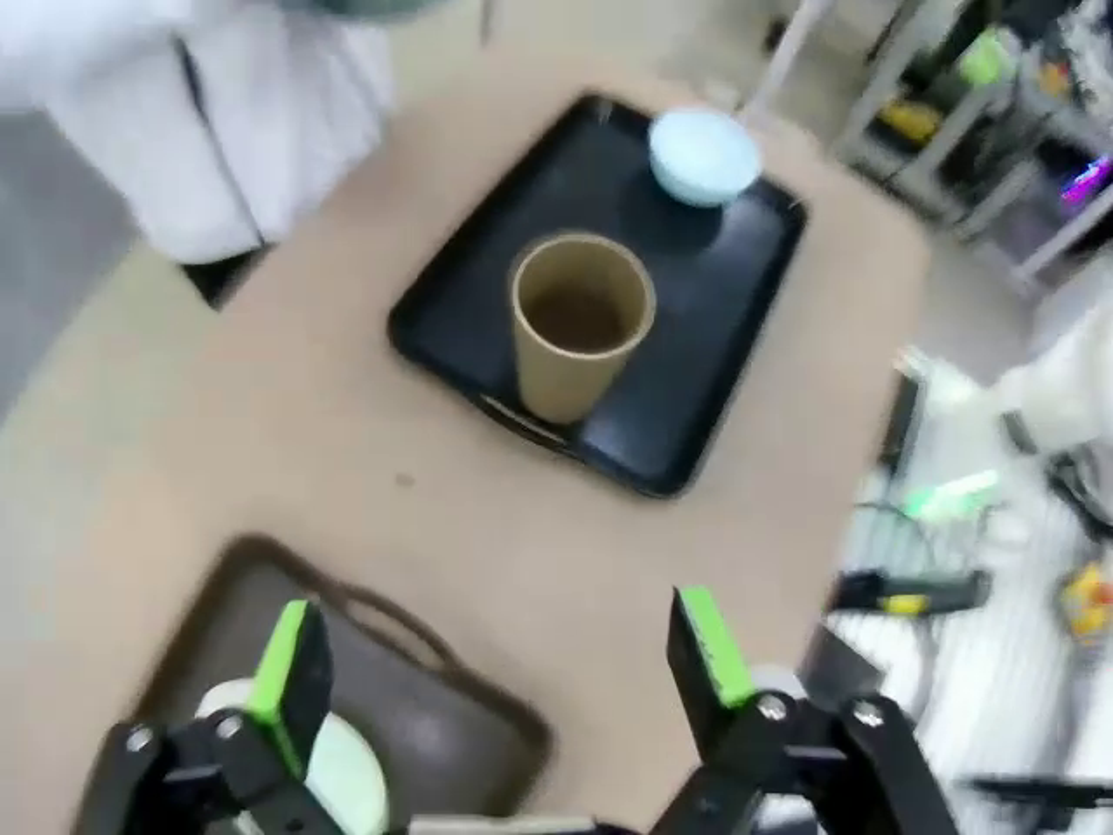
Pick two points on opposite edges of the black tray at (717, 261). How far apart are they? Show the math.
Actual size: about 28.7 cm
Edge pixels: (472, 215), (745, 362)
Apparent size = sqrt((745 - 472)^2 + (362 - 215)^2) = 310 px
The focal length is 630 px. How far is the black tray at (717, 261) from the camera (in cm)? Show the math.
Depth = focal length * actual size / apparent size = 630 * 28.7 / 310 = 58.3 cm
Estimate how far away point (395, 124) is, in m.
0.626
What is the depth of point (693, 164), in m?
0.583
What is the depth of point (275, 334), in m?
0.526
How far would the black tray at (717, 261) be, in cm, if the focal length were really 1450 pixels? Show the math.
Depth = focal length * actual size / apparent size = 1450 * 28.7 / 310 = 134.2 cm
